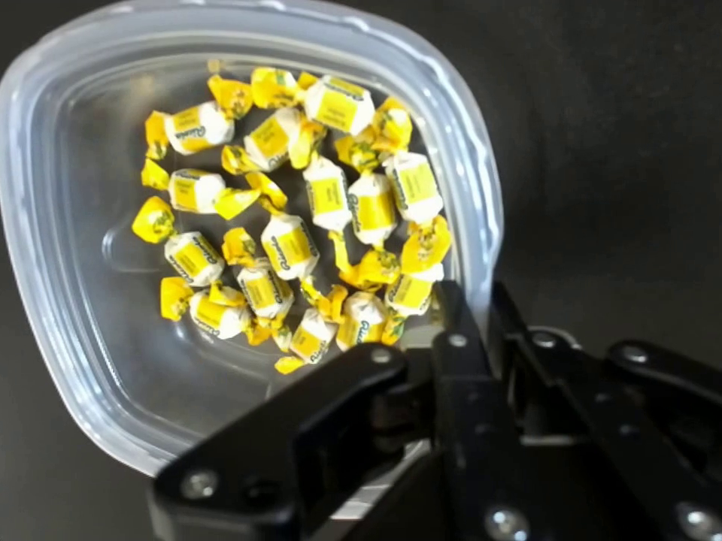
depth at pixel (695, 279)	19.2 cm
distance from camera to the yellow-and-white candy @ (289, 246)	20.2 cm
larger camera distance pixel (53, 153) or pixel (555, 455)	Pixel (53, 153)
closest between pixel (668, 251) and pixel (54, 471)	Pixel (668, 251)
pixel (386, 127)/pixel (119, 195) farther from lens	Pixel (119, 195)
